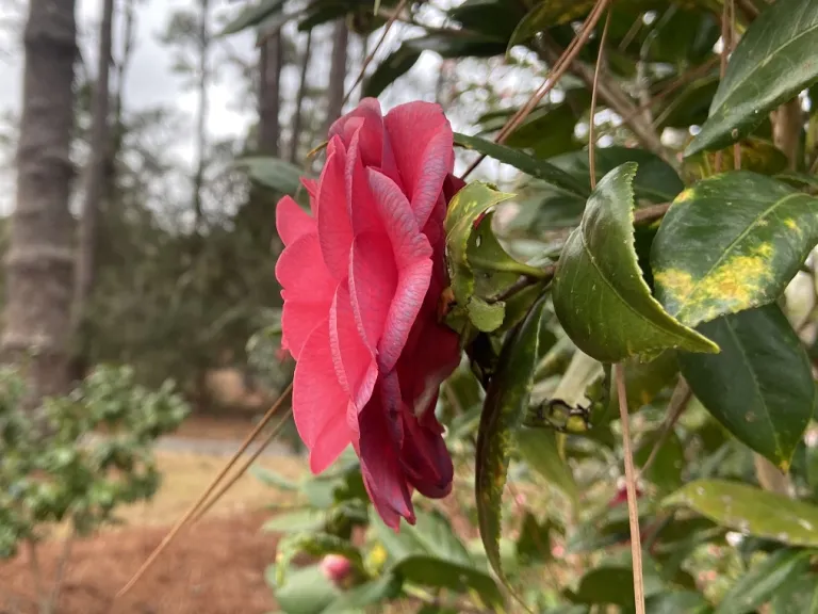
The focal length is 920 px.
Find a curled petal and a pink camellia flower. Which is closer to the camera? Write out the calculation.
Curled petal: pixel (320, 401), depth ≈ 21.9 cm
Pink camellia flower: pixel (375, 303), depth ≈ 19.9 cm
Compare the depths: 19.9 < 21.9
Closer: pink camellia flower
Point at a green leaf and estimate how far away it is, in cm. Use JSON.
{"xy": [505, 424], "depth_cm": 22.2}
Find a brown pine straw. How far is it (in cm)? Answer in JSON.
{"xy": [203, 495], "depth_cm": 23.7}
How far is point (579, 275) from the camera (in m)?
0.19
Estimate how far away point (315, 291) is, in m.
0.23
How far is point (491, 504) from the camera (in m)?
0.23
